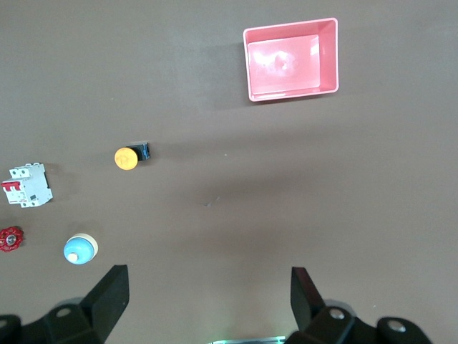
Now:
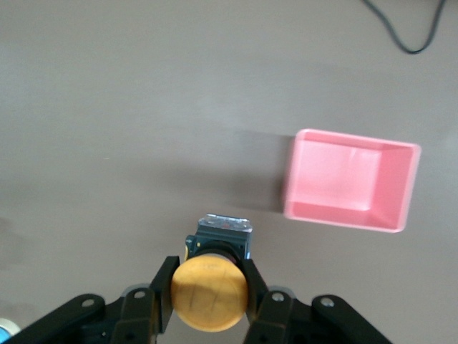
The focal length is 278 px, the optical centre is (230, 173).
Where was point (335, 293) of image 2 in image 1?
[310, 158]
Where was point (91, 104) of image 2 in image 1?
[87, 60]
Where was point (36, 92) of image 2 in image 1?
[44, 62]
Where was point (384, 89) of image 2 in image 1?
out of view
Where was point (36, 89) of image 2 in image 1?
[43, 59]
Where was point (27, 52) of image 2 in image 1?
[26, 31]
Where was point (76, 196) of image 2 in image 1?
[99, 133]
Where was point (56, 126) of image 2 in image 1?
[67, 84]
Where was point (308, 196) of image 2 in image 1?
[270, 86]
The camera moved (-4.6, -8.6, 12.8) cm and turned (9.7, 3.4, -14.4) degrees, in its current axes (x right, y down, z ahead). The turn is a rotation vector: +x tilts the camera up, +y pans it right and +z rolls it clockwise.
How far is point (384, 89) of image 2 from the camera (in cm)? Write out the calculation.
Same point in image 1: out of view, so can't triangulate
Depth ≈ 38.7 cm
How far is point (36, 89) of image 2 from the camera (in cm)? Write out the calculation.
Same point in image 1: (43, 59)
Lens distortion: small
Without the rotation = (43, 59) rotated by (-9.7, -3.4, 14.4) degrees = (60, 65)
Parallax in x = 60 - 36 = 24 px
Pixels from centre = 60 - 230 = -170 px
Depth = (focal length * move right - pixels from centre * move ahead) / parallax = (278 * (-4.6) - (-170) * 12.8) / 24 = (-1278.8 - (-2176)) / 24 = 897.2 / 24 = 37.4 cm
